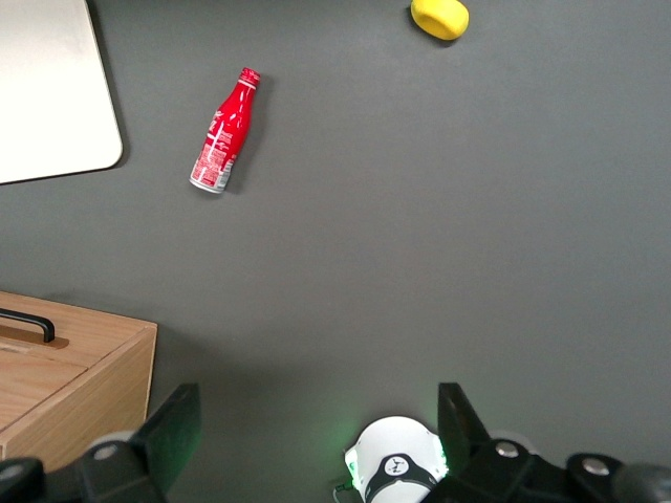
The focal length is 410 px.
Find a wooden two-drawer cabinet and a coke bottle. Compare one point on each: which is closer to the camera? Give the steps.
Wooden two-drawer cabinet: pixel (63, 378), depth ≈ 50.7 cm
Coke bottle: pixel (222, 130), depth ≈ 58.9 cm
Comparison: 50.7 < 58.9
Closer to the camera: wooden two-drawer cabinet
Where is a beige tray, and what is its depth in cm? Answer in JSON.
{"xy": [47, 94], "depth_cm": 62.4}
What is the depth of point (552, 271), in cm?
67.5
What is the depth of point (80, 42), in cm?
60.8
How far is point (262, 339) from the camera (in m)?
0.702
